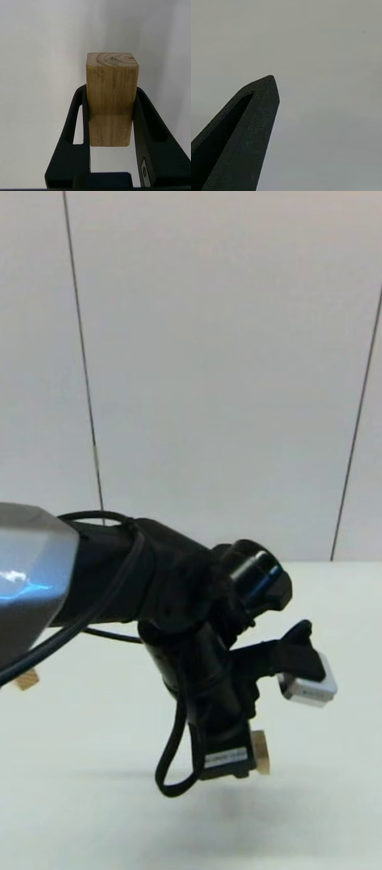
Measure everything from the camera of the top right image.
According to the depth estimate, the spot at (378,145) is 361 mm from the camera.
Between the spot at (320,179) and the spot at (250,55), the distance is 215 mm.
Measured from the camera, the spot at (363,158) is 353 mm away.
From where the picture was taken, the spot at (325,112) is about 410 mm away.
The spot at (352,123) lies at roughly 390 mm from the camera.
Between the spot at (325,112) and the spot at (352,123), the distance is 31 mm.
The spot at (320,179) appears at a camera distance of 345 mm.
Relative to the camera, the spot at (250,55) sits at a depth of 516 mm.
